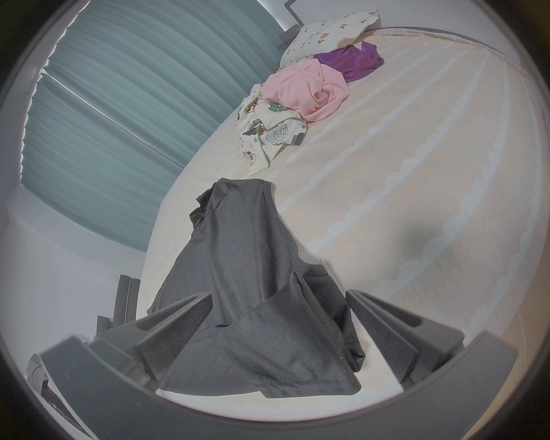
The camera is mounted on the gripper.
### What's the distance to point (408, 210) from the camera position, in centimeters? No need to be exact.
11

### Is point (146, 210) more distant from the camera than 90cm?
Yes.

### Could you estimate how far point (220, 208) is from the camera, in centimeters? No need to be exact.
31

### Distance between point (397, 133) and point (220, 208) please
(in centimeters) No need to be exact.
34

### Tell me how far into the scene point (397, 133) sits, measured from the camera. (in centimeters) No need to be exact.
14

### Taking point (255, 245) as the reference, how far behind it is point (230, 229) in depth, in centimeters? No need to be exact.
6

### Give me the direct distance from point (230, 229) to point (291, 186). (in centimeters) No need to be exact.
13

